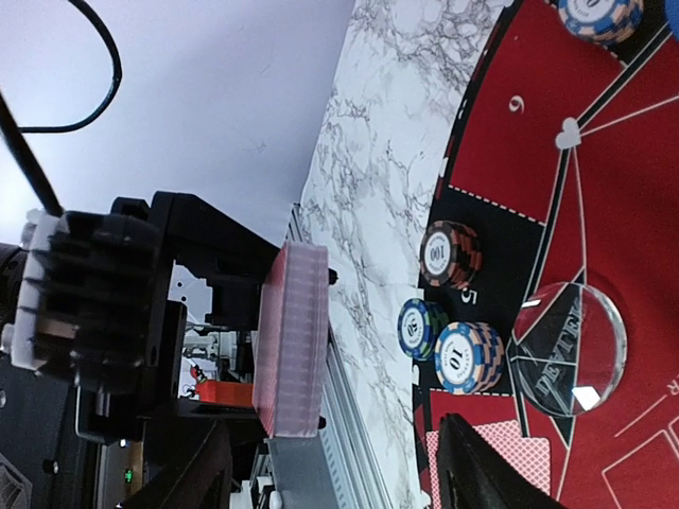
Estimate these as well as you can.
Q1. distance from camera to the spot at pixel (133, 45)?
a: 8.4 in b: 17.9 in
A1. b: 17.9 in

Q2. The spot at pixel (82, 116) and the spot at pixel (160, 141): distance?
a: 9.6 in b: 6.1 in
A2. b: 6.1 in

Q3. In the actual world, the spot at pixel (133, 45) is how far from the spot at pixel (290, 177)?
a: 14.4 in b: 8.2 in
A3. a: 14.4 in

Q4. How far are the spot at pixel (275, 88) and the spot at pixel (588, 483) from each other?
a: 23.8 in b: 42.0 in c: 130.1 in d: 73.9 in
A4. a: 23.8 in

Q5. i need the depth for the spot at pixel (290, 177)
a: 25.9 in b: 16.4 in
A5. a: 25.9 in

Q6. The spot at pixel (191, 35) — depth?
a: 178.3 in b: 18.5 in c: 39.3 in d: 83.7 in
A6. b: 18.5 in

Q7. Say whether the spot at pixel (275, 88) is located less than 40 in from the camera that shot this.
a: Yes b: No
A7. a: Yes

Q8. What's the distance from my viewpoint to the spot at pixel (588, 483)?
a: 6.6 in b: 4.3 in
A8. b: 4.3 in

